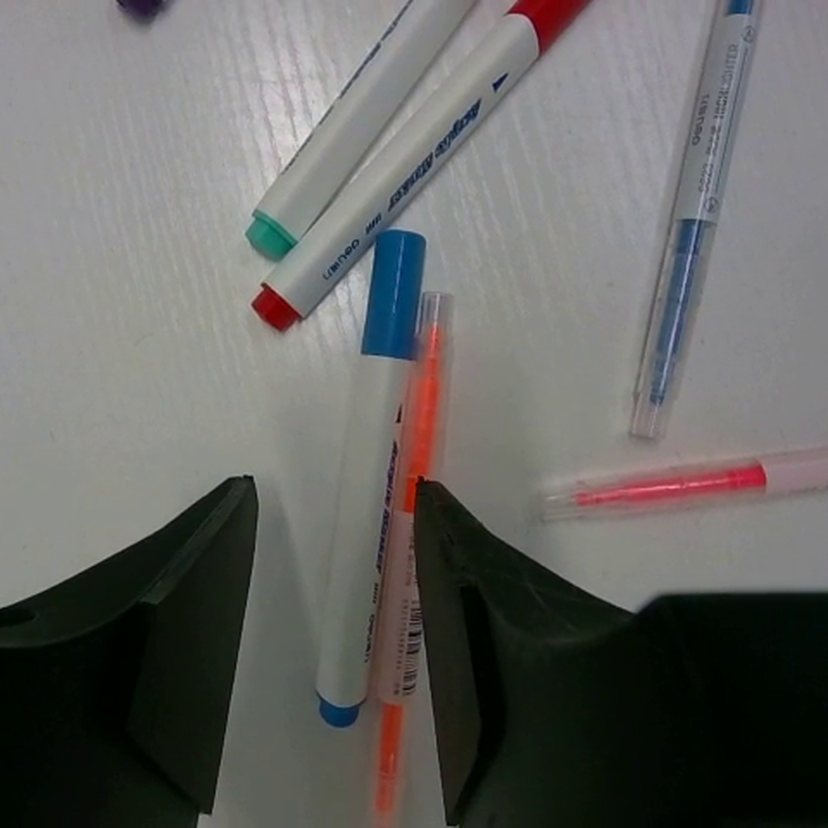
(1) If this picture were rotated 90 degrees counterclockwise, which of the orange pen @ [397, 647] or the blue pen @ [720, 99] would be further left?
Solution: the blue pen
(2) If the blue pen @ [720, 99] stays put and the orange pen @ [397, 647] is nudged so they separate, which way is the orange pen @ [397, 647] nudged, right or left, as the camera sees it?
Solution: left
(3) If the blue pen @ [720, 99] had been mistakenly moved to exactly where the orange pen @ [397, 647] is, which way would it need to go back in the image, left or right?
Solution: right
